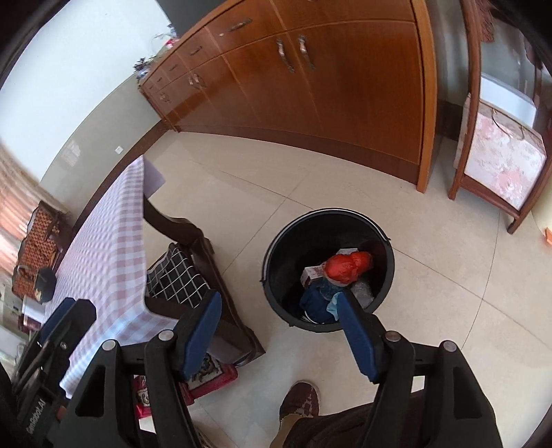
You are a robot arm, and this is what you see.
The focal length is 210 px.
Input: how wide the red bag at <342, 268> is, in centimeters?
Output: About 5.9 centimeters
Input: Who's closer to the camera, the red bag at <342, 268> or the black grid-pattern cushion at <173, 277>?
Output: The red bag
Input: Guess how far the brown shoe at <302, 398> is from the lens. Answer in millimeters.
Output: About 409 millimeters
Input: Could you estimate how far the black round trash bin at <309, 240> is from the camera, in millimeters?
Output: About 482 millimeters
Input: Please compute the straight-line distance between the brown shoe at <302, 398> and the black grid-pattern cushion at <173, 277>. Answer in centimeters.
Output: About 54.3 centimeters
